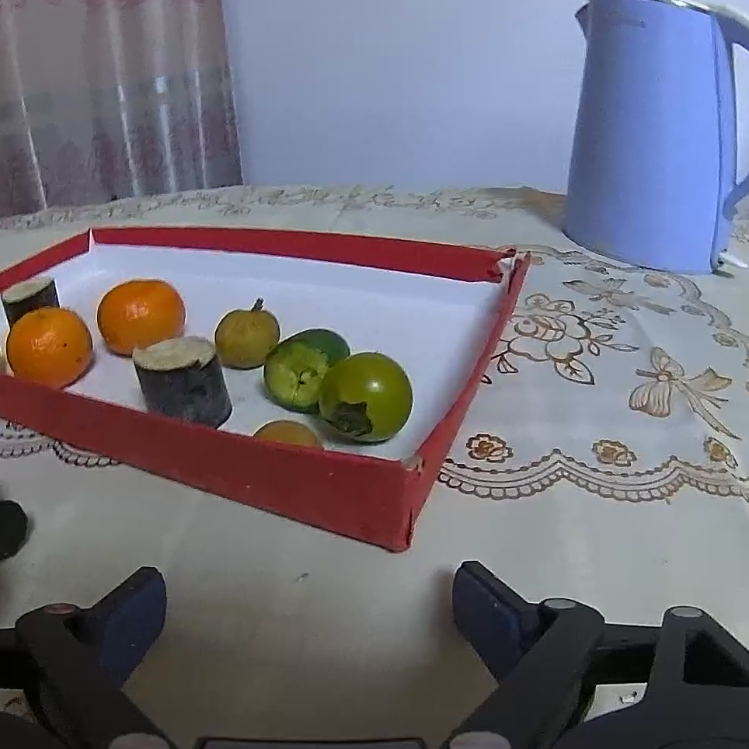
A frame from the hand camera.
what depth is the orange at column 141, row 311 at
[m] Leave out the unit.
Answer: 0.274
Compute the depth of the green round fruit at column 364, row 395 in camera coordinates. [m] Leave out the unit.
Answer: 0.202
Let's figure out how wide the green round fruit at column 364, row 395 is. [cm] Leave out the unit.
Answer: 3.3
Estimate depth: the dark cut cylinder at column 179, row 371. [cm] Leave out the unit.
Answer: 21.5
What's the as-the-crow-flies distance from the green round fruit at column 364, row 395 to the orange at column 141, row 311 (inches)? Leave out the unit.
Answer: 5.3
